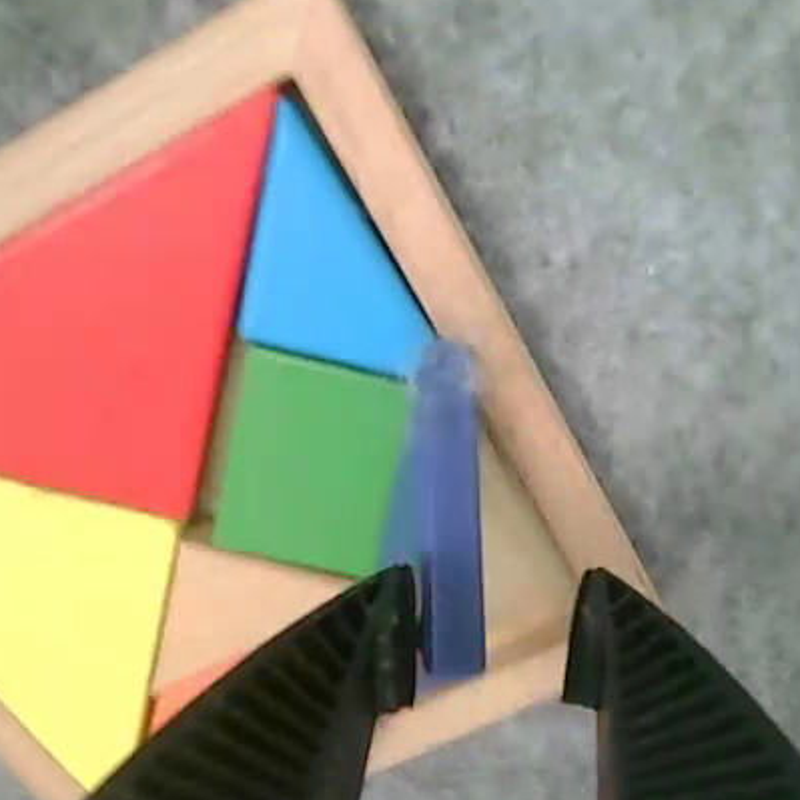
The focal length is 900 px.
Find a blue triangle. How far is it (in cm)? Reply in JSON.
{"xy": [329, 295], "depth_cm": 13.5}
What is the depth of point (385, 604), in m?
0.12
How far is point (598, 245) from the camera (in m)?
0.14
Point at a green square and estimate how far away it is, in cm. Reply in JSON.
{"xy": [319, 430], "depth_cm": 14.3}
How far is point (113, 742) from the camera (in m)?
0.17
